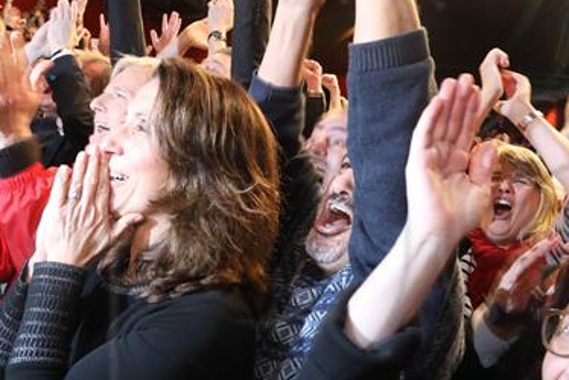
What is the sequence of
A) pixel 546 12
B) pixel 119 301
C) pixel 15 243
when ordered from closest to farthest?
pixel 119 301, pixel 15 243, pixel 546 12

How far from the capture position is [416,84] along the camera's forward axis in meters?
0.84

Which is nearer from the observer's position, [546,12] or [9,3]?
[9,3]

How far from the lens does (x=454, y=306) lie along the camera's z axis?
2.97ft

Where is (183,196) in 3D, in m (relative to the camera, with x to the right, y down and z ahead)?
(-0.17, 0.01, 1.08)

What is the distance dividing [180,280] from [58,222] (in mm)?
205

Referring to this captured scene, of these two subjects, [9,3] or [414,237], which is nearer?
[414,237]

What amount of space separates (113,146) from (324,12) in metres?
7.42

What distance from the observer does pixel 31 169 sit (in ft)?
3.94

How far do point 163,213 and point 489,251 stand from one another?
3.27ft

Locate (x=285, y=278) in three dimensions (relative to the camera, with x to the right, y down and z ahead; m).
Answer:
(0.00, 0.16, 1.16)

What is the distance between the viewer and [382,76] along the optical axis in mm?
834

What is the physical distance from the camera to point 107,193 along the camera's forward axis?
1.00m

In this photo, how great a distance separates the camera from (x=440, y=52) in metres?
2.22

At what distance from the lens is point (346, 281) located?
983 millimetres

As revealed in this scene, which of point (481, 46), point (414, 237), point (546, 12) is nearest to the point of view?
point (414, 237)

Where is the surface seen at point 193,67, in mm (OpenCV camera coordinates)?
(-169, -227, 1177)

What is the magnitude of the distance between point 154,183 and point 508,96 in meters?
1.05

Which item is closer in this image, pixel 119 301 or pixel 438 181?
pixel 438 181

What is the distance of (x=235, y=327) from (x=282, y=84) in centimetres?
55

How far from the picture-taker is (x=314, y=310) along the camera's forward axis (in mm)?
1009

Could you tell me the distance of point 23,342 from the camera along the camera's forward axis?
0.91 metres

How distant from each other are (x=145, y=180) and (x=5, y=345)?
0.35 meters
